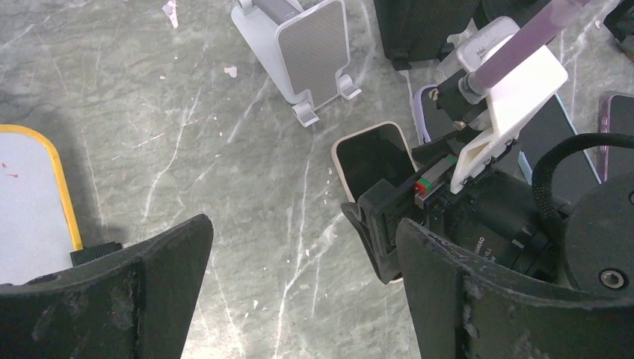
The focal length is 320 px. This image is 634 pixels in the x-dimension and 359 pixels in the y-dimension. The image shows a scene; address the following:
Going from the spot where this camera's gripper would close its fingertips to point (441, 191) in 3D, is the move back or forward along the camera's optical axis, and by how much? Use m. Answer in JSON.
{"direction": "forward", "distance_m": 0.032}

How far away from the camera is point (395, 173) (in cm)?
32.1

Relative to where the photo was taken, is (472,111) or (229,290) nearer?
(472,111)

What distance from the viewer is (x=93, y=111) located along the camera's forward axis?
0.287 metres

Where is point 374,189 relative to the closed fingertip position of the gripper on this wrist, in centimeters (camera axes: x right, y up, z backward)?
(3.9, 1.3, -3.4)

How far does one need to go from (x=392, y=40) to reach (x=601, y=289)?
0.915 ft

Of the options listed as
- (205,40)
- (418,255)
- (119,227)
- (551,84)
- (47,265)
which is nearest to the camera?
(418,255)

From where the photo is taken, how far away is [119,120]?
29.1 cm

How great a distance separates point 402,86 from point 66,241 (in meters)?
0.335

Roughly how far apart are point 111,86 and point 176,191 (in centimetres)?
11.2

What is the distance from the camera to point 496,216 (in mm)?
181

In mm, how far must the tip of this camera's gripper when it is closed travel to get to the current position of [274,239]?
167

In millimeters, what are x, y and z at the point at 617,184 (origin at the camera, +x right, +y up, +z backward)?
(98, -1, -104)

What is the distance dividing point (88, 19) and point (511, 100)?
348 millimetres

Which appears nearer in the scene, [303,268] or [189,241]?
[189,241]

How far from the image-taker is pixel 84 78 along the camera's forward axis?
0.288m

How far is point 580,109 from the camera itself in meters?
0.376

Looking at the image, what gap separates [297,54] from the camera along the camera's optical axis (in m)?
0.258

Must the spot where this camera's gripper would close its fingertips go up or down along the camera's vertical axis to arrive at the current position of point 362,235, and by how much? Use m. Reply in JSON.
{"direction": "down", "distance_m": 0.026}

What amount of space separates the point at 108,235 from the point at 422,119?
12.50 inches

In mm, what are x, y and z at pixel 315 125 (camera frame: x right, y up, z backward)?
(-1, 56, -321)

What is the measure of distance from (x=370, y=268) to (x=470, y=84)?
22.6cm

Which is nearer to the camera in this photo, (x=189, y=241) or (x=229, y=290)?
(x=189, y=241)

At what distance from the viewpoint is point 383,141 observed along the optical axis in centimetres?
31.9

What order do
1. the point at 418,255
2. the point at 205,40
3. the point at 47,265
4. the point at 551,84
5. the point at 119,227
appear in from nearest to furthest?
the point at 418,255, the point at 551,84, the point at 47,265, the point at 119,227, the point at 205,40

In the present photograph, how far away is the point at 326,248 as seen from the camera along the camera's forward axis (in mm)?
316

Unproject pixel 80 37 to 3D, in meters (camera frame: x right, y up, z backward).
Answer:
(-0.213, 0.130, -0.289)
